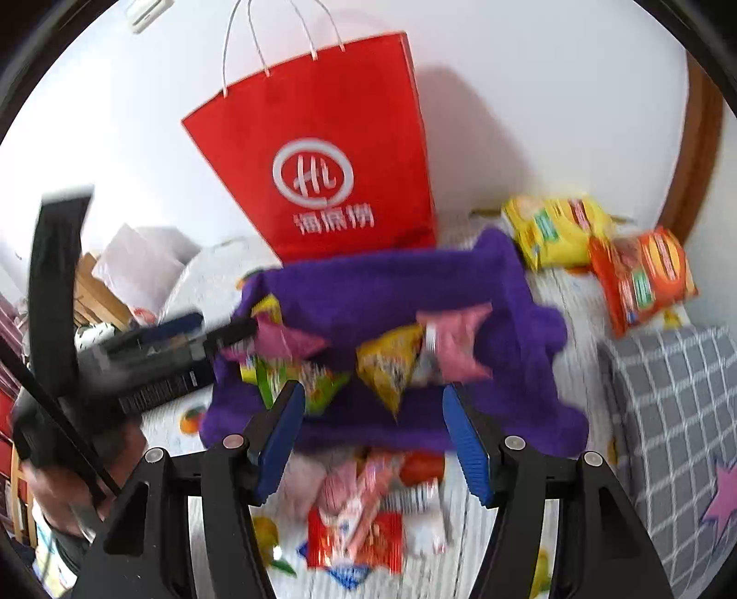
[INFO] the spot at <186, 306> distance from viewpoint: 17 inches.
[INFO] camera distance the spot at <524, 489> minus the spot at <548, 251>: -9 inches.
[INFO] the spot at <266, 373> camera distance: 10 inches.
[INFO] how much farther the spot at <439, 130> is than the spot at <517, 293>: 2 inches.
